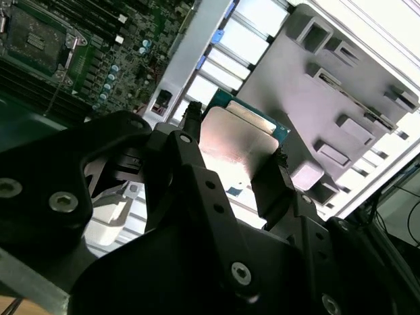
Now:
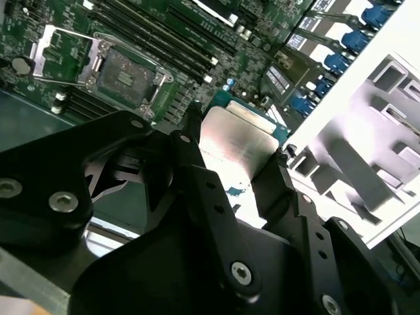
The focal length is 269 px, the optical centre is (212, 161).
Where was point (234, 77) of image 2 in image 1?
[152, 39]
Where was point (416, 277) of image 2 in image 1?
[397, 271]
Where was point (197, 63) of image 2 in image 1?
[110, 23]
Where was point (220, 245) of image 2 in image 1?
on the gripper
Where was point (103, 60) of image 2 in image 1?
[8, 19]
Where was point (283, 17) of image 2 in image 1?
out of view
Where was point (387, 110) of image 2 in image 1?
[320, 76]
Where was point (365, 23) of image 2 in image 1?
out of view
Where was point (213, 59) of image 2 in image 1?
[121, 16]
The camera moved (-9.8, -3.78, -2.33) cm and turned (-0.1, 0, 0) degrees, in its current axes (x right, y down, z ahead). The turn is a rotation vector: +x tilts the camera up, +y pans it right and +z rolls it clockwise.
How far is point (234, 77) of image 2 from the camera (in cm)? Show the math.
In image 1: (152, 39)
Lens distortion: small
Without the rotation = (152, 39) rotated by (0.1, 0, 0) degrees = (152, 38)
Parallax in x = 152 - 234 = -82 px
Pixels from centre = 152 - 212 = -60 px
Depth = (focal length * move right - pixels from centre * move ahead) / parallax = (269 * (-9.8) - (-60) * (-2.33)) / (-82) = (-2636.2 - 139.8) / (-82) = -2776 / (-82) = 33.9 cm
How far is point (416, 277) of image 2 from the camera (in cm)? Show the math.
In image 1: (397, 271)
Lens distortion: small
Without the rotation = (397, 271) rotated by (0.1, 0, 0) degrees = (397, 270)
Parallax in x = 397 - 416 = -19 px
Pixels from centre = 397 - 212 = 185 px
Depth = (focal length * move right - pixels from centre * move ahead) / parallax = (269 * (-9.8) - 185 * (-2.33)) / (-19) = (-2636.2 - (-431.05)) / (-19) = -2205.15 / (-19) = 116.1 cm
